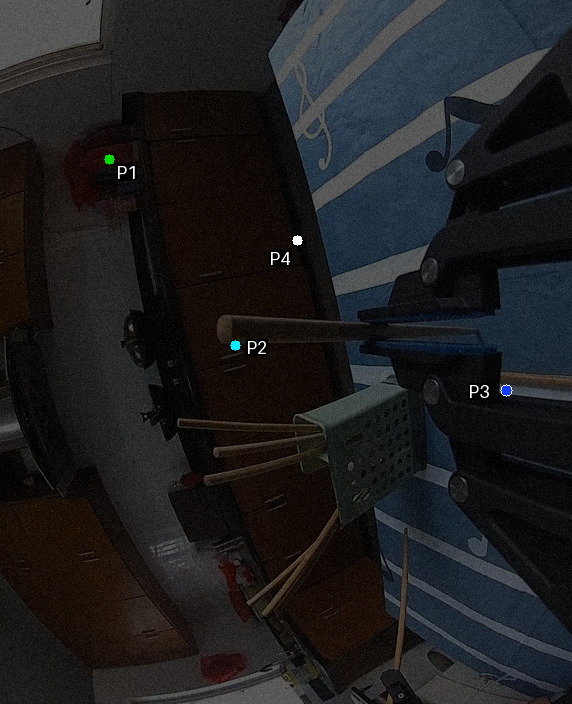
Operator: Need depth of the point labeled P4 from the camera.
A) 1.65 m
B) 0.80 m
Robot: A
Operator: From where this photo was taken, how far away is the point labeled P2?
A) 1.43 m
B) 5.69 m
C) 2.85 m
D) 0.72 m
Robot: A
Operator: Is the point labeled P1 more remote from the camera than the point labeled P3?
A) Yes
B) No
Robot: A
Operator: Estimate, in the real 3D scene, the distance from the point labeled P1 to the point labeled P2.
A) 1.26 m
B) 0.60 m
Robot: A
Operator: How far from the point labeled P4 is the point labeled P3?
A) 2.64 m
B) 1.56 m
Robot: B
